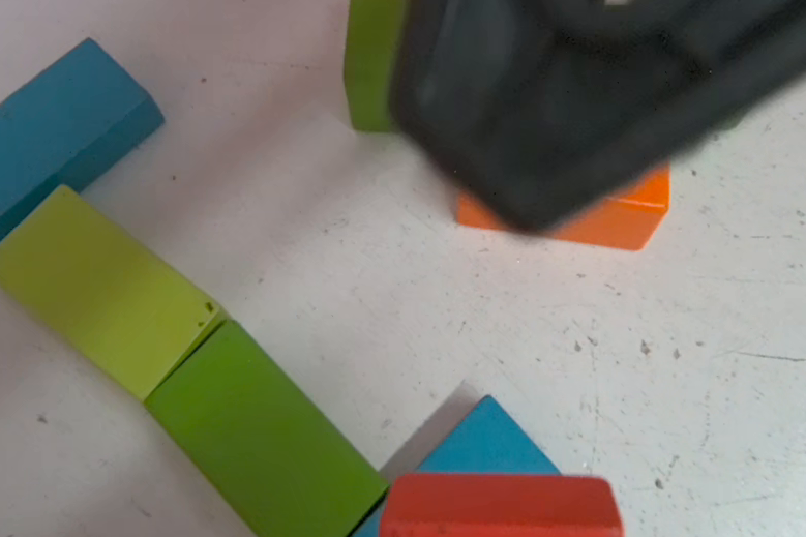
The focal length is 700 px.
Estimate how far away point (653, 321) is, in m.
0.210
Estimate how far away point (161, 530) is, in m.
0.179
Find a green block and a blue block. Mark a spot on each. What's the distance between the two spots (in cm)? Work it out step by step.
Green block: at (256, 436), depth ~ 17.6 cm
Blue block: at (77, 117), depth ~ 20.3 cm
Offset in the image plane ~ 10.1 cm
Depth offset = 20.3 - 17.6 = 2.7 cm
Distance = sqrt(offset in the image plane**2 + depth offset**2) = sqrt(10.1**2 + 2.7**2) = 10.5 cm
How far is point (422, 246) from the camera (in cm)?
21.3
